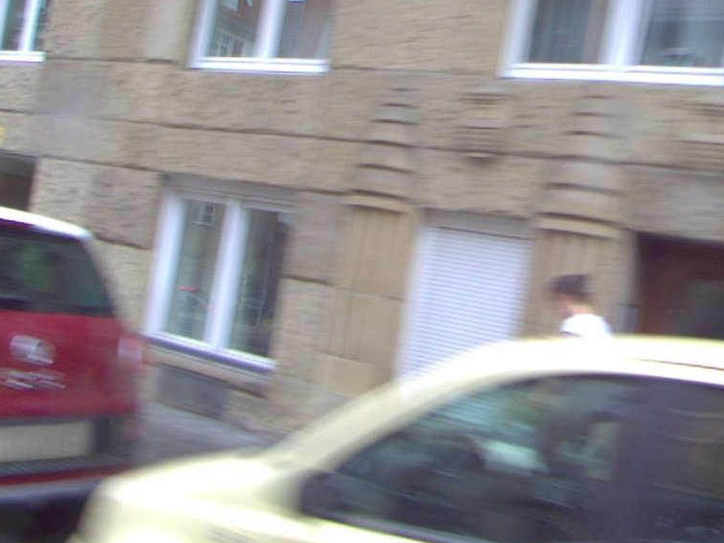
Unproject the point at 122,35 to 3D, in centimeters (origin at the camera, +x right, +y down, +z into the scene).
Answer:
(-248, -241, 1075)

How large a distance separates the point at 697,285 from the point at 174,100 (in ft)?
18.8

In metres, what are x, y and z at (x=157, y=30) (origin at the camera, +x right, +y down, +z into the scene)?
(-2.05, -2.40, 10.37)

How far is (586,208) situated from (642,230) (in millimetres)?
430

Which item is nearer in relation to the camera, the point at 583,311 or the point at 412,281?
the point at 583,311

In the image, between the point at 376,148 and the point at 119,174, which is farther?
the point at 119,174

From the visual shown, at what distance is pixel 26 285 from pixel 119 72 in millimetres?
6550

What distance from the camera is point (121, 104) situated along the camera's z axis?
10.6 m

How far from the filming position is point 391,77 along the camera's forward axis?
8228 millimetres

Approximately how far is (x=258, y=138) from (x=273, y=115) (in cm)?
27

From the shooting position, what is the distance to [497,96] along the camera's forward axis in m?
7.40

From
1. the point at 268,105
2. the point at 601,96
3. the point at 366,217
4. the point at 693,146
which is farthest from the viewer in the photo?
the point at 268,105

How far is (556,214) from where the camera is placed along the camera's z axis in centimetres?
681

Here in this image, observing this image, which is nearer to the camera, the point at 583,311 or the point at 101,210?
the point at 583,311

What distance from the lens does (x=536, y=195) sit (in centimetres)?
719

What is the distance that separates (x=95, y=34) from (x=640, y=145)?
6.72m

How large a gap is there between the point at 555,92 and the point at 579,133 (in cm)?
45

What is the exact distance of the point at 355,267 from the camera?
803cm

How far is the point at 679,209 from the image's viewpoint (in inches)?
252

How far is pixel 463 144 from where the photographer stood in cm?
765

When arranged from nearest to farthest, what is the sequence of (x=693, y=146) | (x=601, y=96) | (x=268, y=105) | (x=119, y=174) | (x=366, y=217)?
(x=693, y=146) → (x=601, y=96) → (x=366, y=217) → (x=268, y=105) → (x=119, y=174)

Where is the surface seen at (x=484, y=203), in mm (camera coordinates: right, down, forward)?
(991, -517, 7468)

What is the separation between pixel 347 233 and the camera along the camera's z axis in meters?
8.25
